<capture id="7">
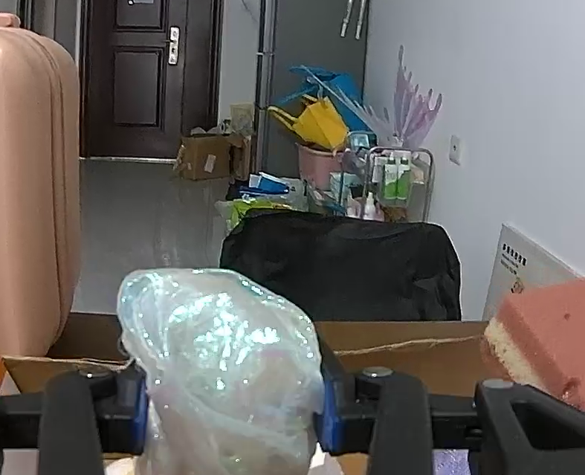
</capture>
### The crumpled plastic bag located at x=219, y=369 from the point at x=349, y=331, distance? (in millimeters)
368 millimeters

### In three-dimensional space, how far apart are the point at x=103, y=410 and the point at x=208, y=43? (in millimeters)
4606 millimeters

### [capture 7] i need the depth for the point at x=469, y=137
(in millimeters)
1671 millimeters

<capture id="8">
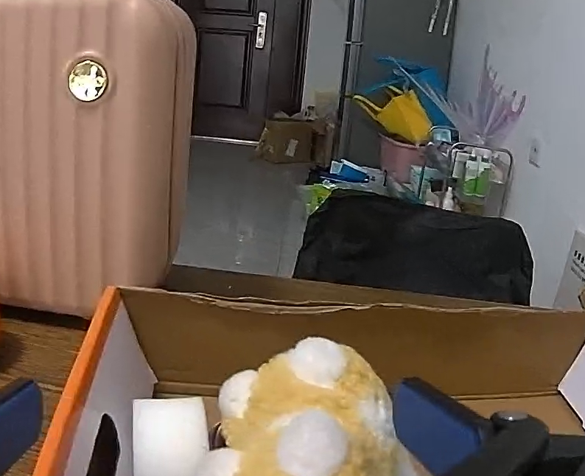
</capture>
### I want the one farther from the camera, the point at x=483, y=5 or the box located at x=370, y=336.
the point at x=483, y=5

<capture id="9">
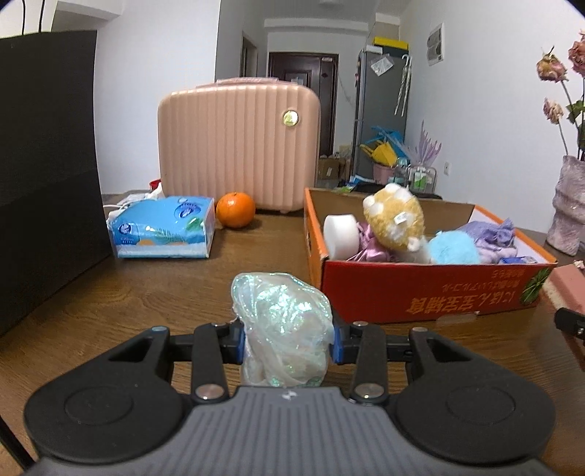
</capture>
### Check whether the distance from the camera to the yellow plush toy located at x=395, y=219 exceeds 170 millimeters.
yes

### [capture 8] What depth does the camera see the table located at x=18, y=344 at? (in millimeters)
340 millimeters

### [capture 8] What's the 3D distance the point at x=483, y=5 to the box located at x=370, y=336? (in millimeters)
2393 millimeters

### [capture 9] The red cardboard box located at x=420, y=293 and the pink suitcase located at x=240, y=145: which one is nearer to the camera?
the red cardboard box

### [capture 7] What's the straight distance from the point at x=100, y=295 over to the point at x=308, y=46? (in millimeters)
1620 millimeters

